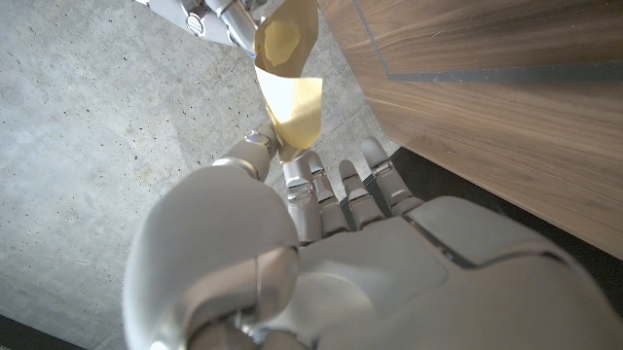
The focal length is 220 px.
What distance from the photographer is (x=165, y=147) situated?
0.722m

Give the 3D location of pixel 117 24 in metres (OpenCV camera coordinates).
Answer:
(-0.517, -0.391, 0.591)

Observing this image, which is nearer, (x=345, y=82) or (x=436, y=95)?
(x=436, y=95)

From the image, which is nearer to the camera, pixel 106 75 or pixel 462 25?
pixel 462 25

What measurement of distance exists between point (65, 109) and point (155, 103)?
0.797ft

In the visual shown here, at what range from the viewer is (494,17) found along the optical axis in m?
0.241

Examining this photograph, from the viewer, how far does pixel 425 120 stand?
0.503 m

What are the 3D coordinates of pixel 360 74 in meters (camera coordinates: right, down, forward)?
(0.169, -0.307, 0.679)

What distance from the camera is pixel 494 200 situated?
0.447m

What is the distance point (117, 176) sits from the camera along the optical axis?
72.7cm

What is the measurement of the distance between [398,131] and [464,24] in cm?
42.9

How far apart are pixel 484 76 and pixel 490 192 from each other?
0.273 metres

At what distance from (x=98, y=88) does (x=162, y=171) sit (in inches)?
10.60

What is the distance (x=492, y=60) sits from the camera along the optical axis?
0.905 feet

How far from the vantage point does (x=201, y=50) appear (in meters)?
0.643

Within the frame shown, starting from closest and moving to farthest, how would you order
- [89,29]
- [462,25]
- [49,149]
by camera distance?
[462,25], [89,29], [49,149]

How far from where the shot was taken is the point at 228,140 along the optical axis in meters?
0.748
